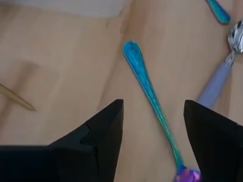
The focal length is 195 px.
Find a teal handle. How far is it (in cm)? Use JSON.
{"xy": [148, 90], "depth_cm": 20.2}
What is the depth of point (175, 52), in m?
0.228
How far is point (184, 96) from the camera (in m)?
0.210
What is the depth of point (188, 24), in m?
0.246
